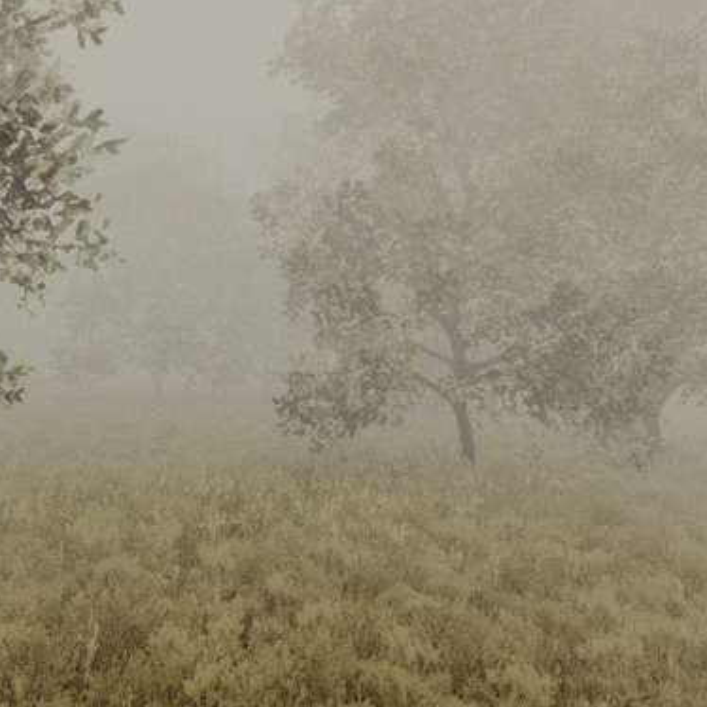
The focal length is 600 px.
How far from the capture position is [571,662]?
6496 millimetres

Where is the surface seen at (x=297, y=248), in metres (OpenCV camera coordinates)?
(-1.40, -2.57, 14.43)

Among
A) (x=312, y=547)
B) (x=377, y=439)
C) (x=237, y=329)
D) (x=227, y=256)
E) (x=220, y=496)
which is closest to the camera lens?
(x=312, y=547)

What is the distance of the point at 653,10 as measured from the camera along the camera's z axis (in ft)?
50.1

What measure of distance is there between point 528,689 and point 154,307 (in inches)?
1253

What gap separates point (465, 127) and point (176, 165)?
23.2 m

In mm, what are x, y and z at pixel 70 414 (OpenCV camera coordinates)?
(-11654, 2512, 24053)

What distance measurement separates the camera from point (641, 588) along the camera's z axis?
328 inches

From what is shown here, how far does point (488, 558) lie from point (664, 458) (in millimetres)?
10754

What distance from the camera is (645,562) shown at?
33.4 feet

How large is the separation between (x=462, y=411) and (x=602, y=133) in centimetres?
761

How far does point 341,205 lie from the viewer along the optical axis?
13.3 metres

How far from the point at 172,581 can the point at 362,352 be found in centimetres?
706

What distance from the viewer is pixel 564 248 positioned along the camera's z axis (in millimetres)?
17282

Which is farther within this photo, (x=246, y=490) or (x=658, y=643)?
(x=246, y=490)

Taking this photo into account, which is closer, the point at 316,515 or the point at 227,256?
the point at 316,515

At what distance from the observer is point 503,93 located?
16364mm

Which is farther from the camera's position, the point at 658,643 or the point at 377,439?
the point at 377,439

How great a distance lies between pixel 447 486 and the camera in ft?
44.6

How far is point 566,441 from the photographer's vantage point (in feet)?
74.3

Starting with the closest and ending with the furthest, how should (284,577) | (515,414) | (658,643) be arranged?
1. (658,643)
2. (284,577)
3. (515,414)

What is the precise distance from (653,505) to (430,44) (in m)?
10.4
